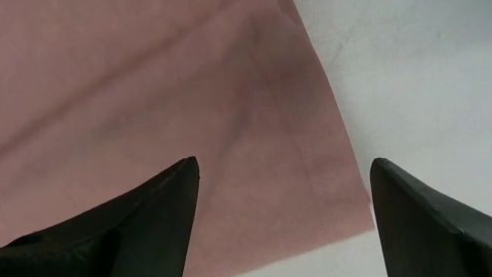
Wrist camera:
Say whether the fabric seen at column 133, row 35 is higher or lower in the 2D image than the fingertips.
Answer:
In the 2D image, the fabric seen at column 133, row 35 appears higher than the fingertips.
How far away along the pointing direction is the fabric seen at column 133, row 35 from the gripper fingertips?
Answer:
5.2 cm ahead.
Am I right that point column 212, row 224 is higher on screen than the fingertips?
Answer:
No.
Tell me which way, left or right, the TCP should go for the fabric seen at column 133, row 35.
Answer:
I'm going with left.
